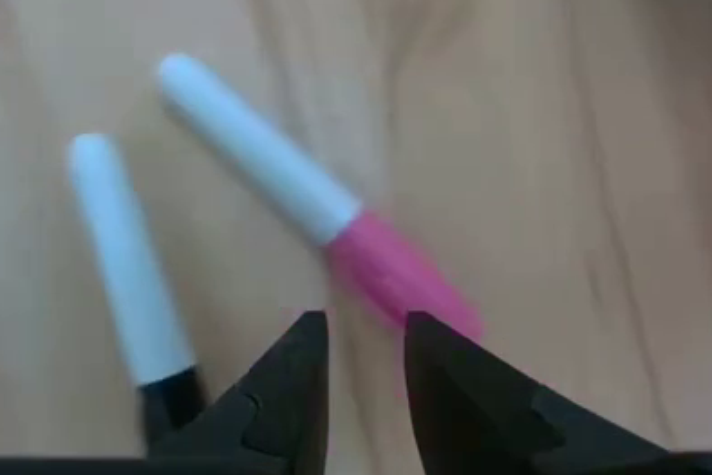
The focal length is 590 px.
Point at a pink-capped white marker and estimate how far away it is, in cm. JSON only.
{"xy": [373, 257], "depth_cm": 12.3}
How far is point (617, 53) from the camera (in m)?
0.142
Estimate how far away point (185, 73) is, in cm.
12.4
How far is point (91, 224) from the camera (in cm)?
12.2
